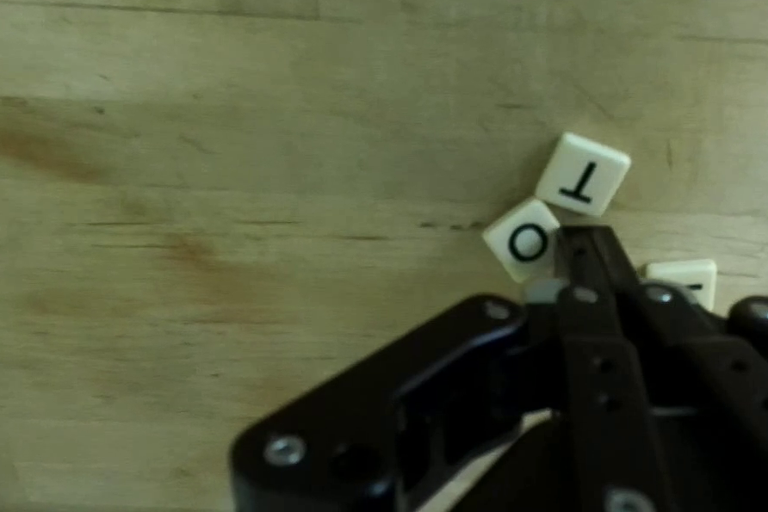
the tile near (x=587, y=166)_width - 1.9cm
